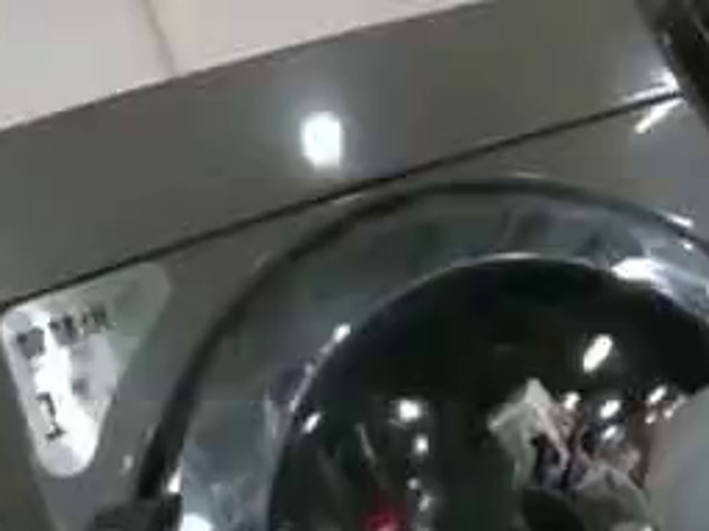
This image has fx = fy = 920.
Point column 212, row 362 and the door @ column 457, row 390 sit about one hundred ninety-three millimetres from each other.
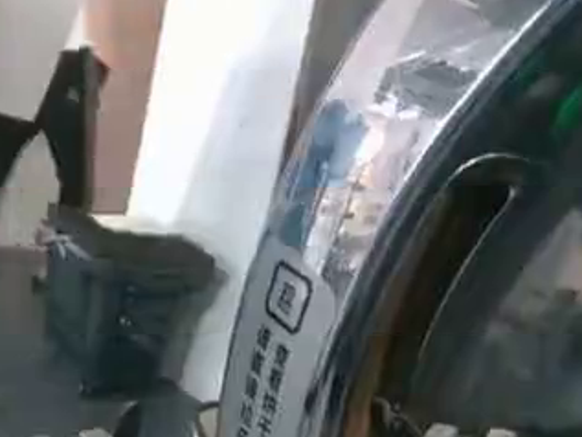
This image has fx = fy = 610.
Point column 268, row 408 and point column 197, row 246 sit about one thousand four hundred fifty-four millimetres from each other.
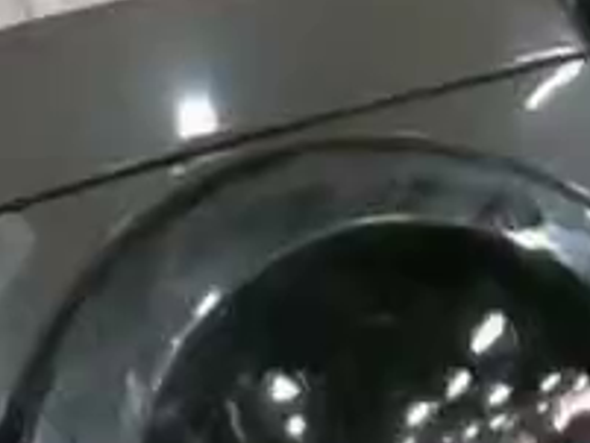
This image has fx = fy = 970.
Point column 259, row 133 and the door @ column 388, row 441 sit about two hundred thirty-four millimetres from each other.
